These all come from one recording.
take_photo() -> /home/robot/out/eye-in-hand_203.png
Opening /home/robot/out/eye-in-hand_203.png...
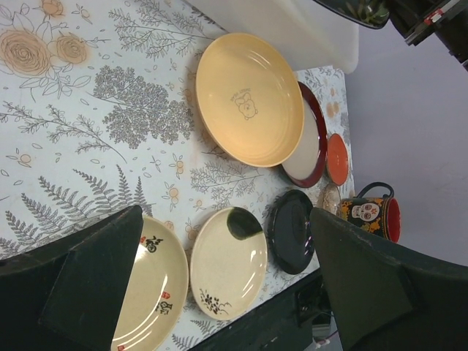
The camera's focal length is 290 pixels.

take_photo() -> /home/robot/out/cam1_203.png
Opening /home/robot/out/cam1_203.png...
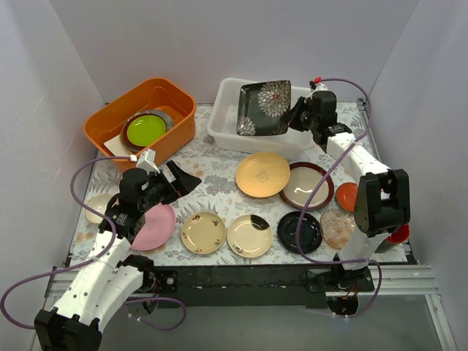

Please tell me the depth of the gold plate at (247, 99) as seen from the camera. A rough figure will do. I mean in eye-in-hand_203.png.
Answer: about 438mm
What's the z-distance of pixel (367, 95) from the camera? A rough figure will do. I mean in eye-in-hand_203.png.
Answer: about 769mm
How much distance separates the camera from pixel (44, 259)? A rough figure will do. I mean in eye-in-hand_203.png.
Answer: about 78mm
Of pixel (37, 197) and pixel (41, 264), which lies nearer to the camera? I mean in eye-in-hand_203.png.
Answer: pixel (41, 264)
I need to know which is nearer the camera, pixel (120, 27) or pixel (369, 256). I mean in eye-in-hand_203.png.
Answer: pixel (369, 256)
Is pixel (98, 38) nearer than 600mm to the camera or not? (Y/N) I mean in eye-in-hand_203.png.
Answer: Y
